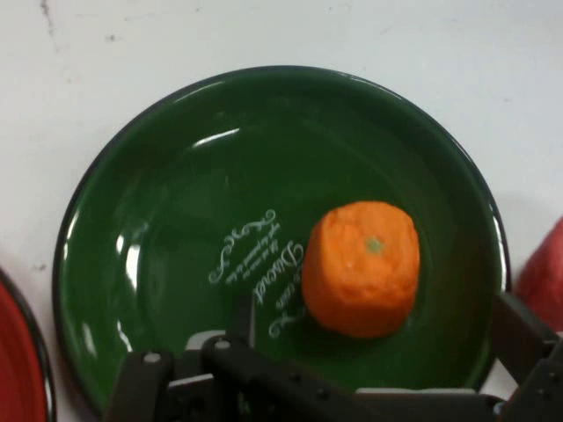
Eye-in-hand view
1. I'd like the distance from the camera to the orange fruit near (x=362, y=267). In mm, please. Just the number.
235
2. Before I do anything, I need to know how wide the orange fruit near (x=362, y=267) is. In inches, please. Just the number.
2
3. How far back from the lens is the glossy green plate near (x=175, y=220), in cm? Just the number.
30
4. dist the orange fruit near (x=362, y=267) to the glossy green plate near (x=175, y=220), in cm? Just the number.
12
